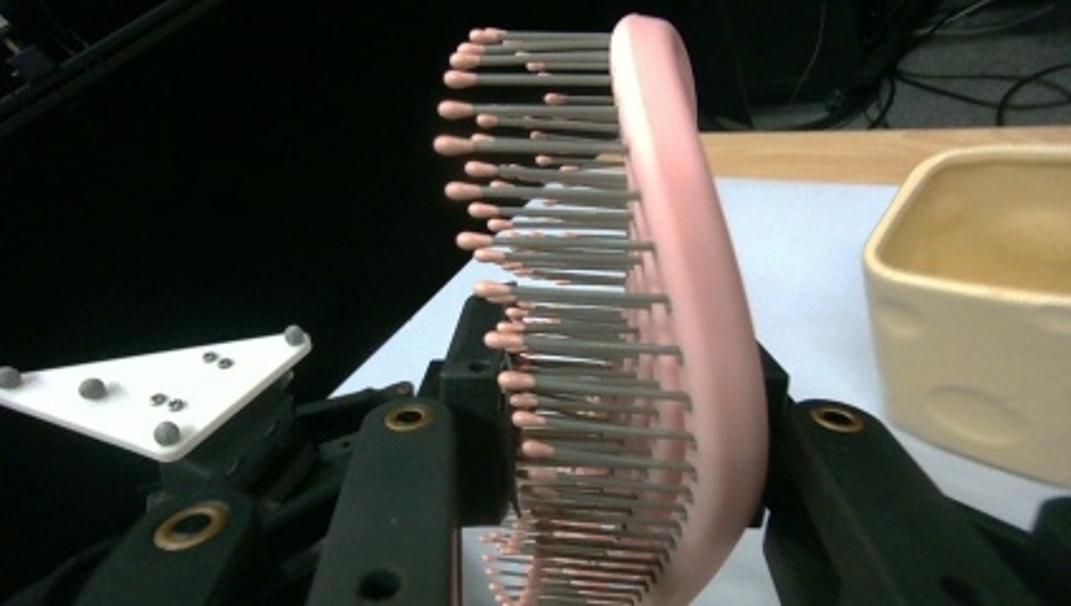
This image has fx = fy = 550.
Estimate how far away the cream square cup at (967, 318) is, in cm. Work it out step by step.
Real span ≈ 12.8 cm
Endpoints: (967, 150), (967, 455)
Span in pixels = 455 - 150 = 305 px
Distance = focal length × real span / span in pixels = 550 × 12.8 / 305 = 23.1 cm
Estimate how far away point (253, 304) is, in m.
1.025
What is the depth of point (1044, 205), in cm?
21.6
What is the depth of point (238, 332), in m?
1.018
